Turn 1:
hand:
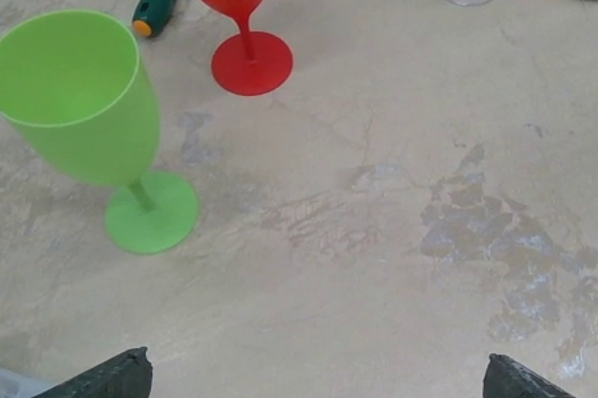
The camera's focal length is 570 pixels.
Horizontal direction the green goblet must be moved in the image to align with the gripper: right.
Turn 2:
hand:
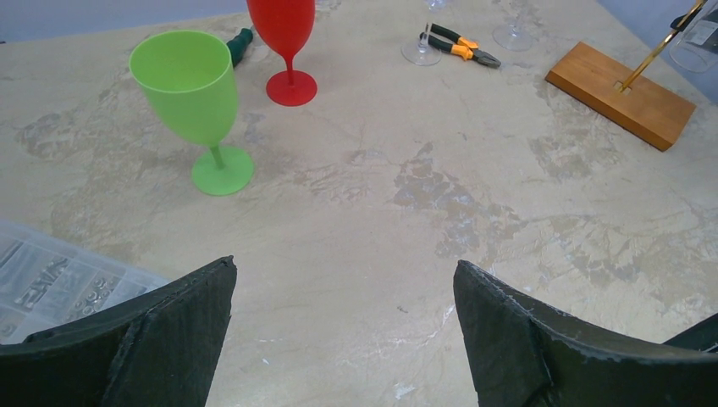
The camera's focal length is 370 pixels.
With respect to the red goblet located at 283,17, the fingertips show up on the right side of the frame.
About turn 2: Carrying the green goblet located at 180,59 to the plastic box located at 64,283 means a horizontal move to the left in the frame.
